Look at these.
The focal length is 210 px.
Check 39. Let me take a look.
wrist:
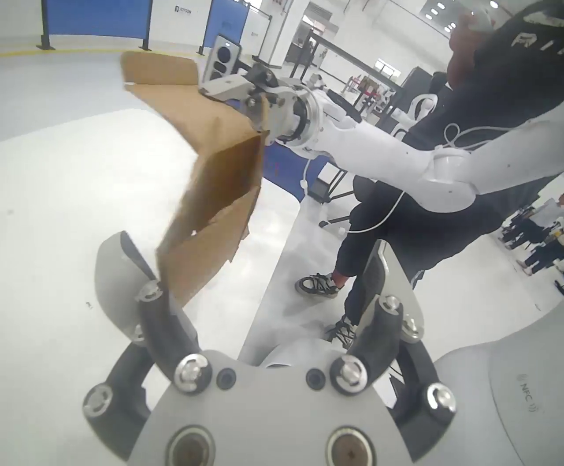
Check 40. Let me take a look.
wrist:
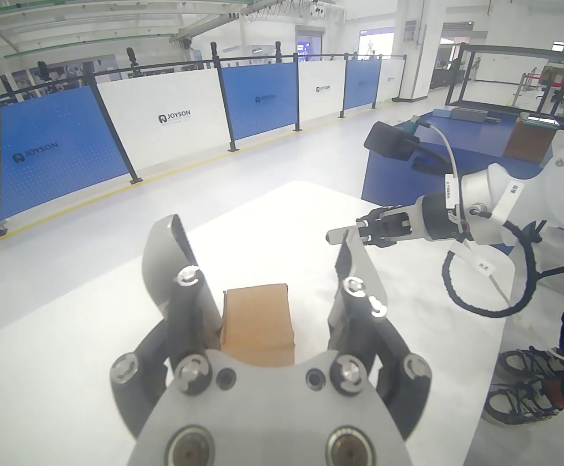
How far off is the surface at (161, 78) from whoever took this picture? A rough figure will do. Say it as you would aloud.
Two hundred thirty-five centimetres
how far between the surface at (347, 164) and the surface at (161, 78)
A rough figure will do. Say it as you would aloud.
Two hundred forty-one centimetres
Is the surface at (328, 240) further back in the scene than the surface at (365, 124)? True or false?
False
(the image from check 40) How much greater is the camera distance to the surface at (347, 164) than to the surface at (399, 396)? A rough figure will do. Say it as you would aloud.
Two hundred forty-eight centimetres
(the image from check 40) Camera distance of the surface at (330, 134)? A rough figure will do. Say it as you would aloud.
Three hundred sixty centimetres
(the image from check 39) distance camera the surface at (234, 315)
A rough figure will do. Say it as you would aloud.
Thirty-four centimetres
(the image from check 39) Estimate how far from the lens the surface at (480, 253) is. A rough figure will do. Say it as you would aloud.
Three hundred fourteen centimetres
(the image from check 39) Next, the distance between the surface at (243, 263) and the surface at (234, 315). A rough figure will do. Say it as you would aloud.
Eleven centimetres
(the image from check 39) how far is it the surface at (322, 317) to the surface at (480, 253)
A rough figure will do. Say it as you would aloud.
Three hundred fifty-one centimetres
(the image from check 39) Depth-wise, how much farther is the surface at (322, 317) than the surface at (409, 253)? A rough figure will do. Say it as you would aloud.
Fifty-nine centimetres
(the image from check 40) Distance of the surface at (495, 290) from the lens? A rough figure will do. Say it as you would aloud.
Thirty-three centimetres
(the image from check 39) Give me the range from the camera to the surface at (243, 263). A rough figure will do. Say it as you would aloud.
Forty-two centimetres
